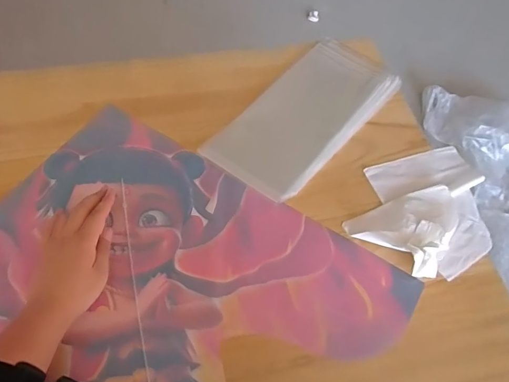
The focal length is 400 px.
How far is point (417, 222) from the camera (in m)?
0.558
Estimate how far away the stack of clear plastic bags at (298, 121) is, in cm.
63.6
